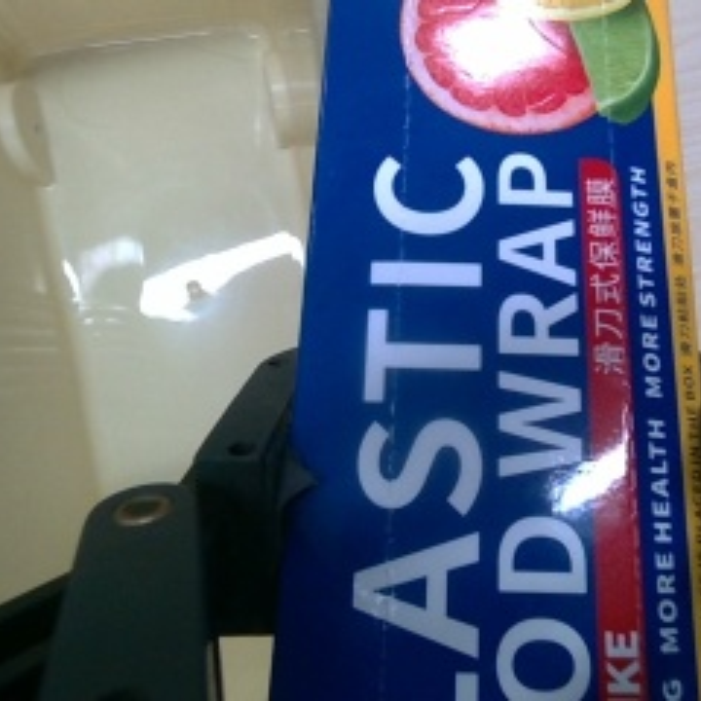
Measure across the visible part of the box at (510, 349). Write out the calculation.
Physical size ≈ 5.3 cm
Edges: (302, 349), (696, 349)
Apparent size = 696 - 302 = 394 px
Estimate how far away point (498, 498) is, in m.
0.080
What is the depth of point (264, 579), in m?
0.076
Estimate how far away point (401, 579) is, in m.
0.077
